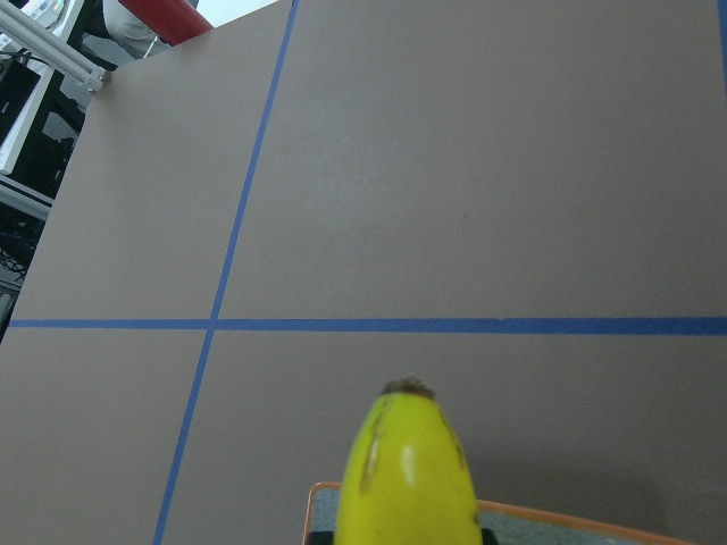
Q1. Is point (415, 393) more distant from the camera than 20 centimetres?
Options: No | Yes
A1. No

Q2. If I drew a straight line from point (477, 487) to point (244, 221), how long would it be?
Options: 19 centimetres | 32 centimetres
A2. 32 centimetres

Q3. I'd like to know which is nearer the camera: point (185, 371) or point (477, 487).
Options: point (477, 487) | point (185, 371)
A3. point (477, 487)

